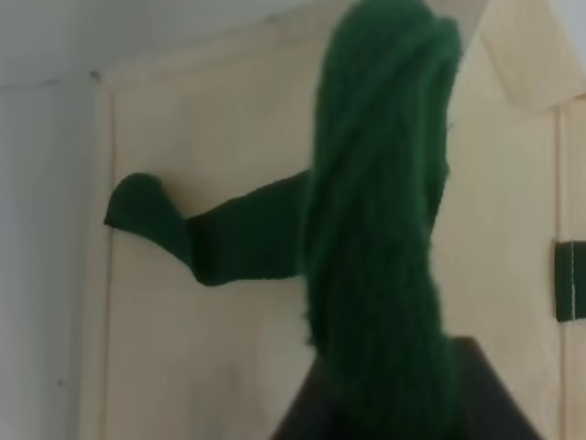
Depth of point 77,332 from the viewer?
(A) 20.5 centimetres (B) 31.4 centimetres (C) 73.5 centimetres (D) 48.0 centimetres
D
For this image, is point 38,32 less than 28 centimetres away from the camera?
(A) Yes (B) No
B
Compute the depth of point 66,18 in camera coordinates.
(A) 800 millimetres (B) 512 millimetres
B
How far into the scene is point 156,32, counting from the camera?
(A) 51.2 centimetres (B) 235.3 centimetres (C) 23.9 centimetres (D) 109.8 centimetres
A
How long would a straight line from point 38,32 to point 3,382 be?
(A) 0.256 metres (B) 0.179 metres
B
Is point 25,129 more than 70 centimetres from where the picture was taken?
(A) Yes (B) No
B
